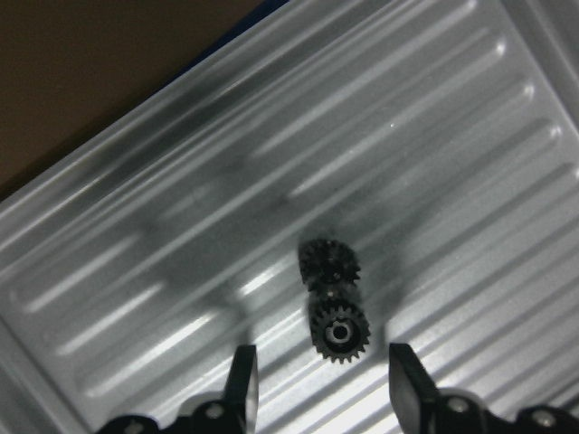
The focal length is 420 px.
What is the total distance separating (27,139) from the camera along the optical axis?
0.154 meters

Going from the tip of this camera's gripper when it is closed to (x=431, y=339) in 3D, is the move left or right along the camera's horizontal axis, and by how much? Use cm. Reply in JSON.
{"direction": "right", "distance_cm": 4.3}

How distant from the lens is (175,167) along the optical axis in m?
0.155

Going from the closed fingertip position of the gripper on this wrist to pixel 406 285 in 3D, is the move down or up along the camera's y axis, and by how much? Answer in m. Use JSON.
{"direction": "up", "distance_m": 0.031}

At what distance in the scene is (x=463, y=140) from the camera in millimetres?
159

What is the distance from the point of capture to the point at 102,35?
0.153m

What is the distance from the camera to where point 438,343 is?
0.536 ft

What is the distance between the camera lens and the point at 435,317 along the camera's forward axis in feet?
0.534

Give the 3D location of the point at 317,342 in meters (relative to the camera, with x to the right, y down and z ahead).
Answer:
(0.009, 0.045, 0.151)

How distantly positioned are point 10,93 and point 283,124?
10.0 cm

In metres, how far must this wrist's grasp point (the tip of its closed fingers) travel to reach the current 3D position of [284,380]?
0.015

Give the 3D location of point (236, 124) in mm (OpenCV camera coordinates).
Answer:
(-20, -34, 155)

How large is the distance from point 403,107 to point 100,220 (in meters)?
0.120

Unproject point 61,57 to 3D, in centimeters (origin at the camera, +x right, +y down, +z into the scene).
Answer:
(-8.4, -5.8, 15.2)

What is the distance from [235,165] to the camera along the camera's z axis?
0.156 metres

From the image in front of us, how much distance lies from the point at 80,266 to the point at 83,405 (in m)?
0.054

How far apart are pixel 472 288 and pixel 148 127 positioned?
0.136 m

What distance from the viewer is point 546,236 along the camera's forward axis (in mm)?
162

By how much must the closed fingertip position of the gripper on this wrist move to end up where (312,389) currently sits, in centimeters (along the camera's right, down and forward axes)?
(-0.4, 0.9, 0.3)

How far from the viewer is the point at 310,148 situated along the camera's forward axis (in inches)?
6.17

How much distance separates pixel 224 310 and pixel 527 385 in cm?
12.3

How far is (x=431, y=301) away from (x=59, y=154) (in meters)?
0.151
